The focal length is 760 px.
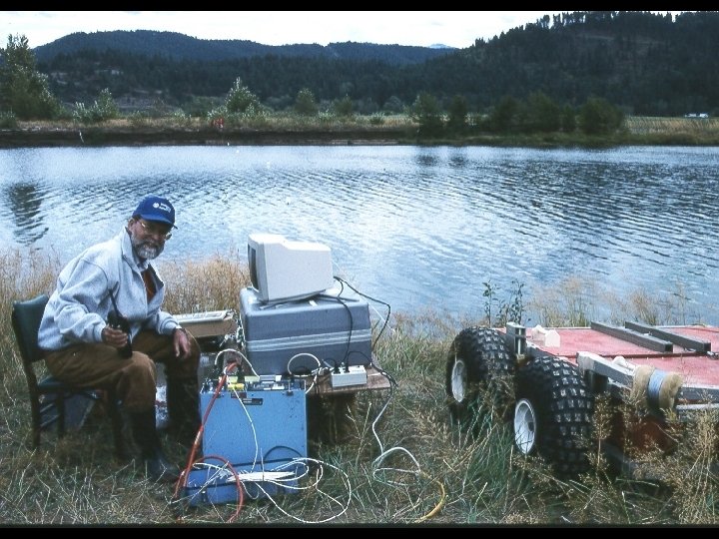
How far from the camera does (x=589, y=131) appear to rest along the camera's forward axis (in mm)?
66062

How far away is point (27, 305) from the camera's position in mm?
4062

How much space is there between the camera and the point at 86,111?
6662 cm

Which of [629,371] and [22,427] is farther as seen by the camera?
[22,427]

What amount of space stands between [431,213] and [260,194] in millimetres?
7086

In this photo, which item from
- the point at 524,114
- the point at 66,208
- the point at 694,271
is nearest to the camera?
the point at 694,271

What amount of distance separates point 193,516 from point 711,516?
2.35 m

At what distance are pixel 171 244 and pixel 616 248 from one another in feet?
36.4

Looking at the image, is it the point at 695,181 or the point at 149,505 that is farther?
the point at 695,181

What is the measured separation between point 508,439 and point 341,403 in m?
0.94

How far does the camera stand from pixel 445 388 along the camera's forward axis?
514cm

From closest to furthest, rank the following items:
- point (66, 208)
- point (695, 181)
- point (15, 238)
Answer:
point (15, 238), point (66, 208), point (695, 181)

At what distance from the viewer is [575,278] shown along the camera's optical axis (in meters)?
14.8

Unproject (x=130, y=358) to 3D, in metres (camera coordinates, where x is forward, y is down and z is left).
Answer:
(3.80, 0.45, 1.15)

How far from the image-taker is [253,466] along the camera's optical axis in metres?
3.71

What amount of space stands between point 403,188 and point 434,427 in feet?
86.9

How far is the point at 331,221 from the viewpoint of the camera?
22.0 m

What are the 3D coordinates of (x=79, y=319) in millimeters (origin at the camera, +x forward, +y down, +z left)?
(3662, 244, 1357)

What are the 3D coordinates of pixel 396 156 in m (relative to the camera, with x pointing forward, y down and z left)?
(48.84, -7.32, -2.42)

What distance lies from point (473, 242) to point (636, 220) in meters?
6.84

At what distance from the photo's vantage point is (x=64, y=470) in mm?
3885

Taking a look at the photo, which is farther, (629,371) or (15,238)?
(15,238)

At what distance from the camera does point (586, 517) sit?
11.4 ft
